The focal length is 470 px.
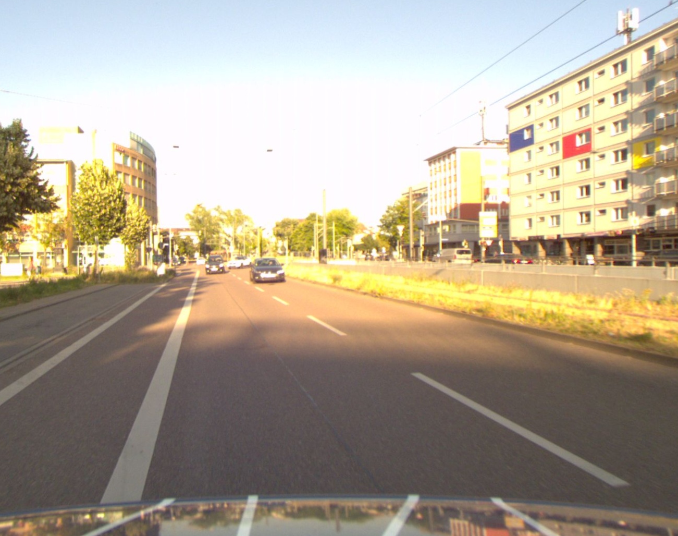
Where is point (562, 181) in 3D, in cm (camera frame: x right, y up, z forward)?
(2395, 980, 5890)

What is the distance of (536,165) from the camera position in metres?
63.0

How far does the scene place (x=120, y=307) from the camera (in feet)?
51.7

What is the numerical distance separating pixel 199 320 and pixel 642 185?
48815mm

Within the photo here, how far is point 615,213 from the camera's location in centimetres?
5232

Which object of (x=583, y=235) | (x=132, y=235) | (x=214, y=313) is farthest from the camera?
(x=583, y=235)

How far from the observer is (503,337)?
370 inches

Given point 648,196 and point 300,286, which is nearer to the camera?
point 300,286

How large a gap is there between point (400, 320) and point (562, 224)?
53.2 metres

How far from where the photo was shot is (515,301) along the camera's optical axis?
1510cm

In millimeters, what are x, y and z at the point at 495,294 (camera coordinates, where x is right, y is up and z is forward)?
(4942, -862, 17173)

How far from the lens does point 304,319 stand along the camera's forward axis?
12.1m

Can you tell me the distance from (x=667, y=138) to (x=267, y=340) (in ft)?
163

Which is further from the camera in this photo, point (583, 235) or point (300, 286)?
point (583, 235)

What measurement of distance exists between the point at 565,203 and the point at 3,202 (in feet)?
187

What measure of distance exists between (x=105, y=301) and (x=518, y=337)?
48.4ft

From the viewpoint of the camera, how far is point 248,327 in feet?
35.7

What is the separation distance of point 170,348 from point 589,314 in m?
9.34

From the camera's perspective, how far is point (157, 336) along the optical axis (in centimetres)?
984

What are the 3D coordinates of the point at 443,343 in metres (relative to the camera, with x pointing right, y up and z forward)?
(1.67, -1.30, 8.76)

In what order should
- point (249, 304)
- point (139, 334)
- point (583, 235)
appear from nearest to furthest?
1. point (139, 334)
2. point (249, 304)
3. point (583, 235)

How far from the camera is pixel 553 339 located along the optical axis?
8.46 m

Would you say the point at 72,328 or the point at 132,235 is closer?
the point at 72,328
